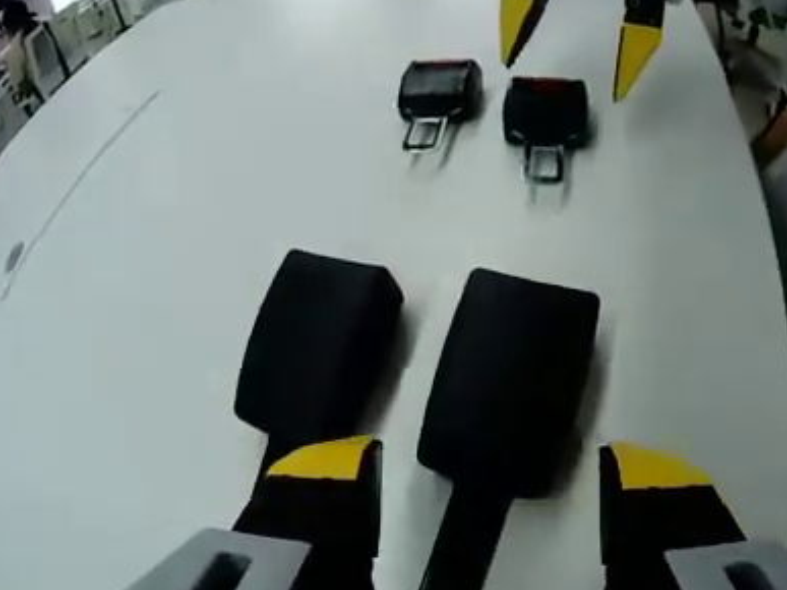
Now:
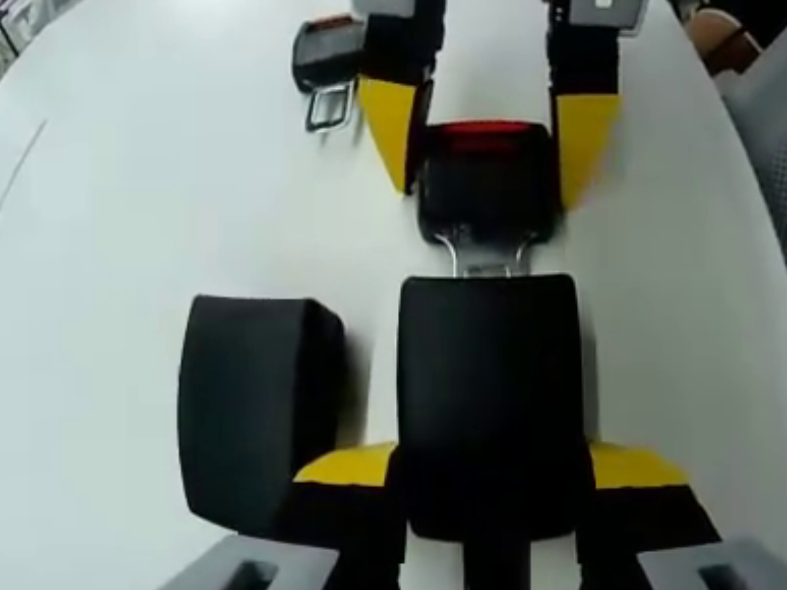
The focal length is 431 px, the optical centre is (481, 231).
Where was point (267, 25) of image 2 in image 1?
[375, 54]
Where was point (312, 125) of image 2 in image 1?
[407, 145]
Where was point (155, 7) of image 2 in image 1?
[272, 15]
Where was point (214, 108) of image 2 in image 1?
[321, 114]
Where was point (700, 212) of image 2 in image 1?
[723, 267]
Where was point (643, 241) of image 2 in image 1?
[667, 282]
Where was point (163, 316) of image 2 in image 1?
[244, 270]
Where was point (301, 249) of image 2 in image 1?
[379, 239]
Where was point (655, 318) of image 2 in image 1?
[665, 347]
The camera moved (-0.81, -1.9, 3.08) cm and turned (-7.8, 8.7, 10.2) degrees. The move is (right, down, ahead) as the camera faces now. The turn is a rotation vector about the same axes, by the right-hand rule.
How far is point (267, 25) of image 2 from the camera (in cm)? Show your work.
Match in image 1: (375, 54)
Lens distortion: too large to triangulate
Depth ~ 25.2 cm
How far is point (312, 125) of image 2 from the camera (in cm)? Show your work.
Match in image 1: (407, 145)
Lens distortion: too large to triangulate
Depth ~ 19.5 cm
